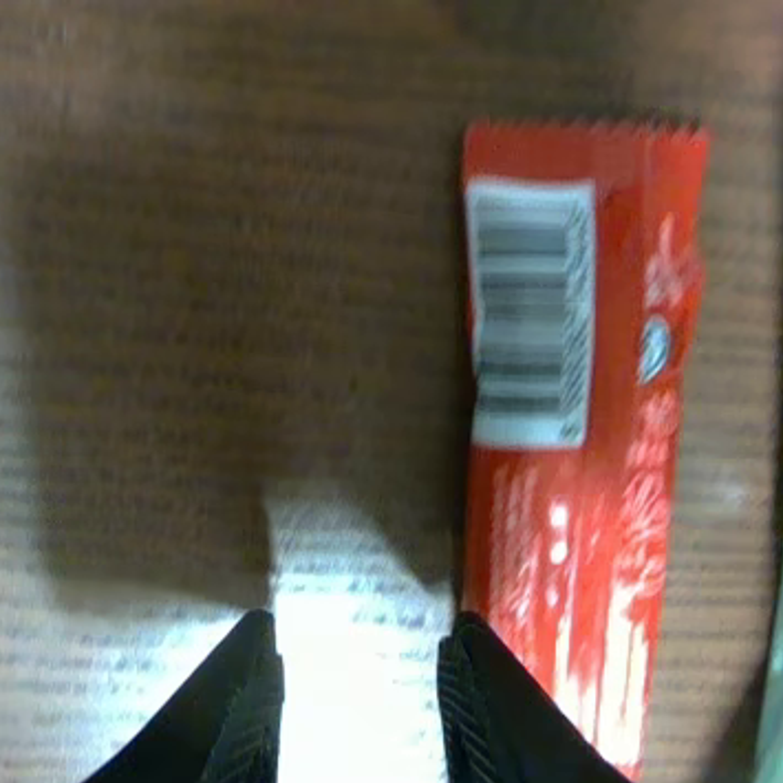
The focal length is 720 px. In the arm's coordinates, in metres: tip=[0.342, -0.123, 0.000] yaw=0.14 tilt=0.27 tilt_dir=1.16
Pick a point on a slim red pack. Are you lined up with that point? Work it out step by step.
Slim red pack: at (581, 188)
Where the gripper would land: (337, 612)
Offset right in the image: about 0.029 m
Offset up in the image: about 0.060 m
Image right, in the arm's axes = (cos(yaw), sin(yaw)) = (cos(0.14), sin(0.14)) = (0.990, 0.140)
Image up, in the arm's axes = (-sin(yaw), cos(yaw)) = (-0.140, 0.990)
Move = offset right * image right + offset up * image up = 0.029 * (0.990, 0.140) + 0.060 * (-0.140, 0.990) = (0.020, 0.063) m
New position = tip + move = (0.342, -0.123) + (0.020, 0.063) = (0.362, -0.060) m
Length of the move = sqrt(0.020^2 + 0.063^2) = 0.066 m
Lined up (within 0.02 m)? 0.066 >= 0.02, so no
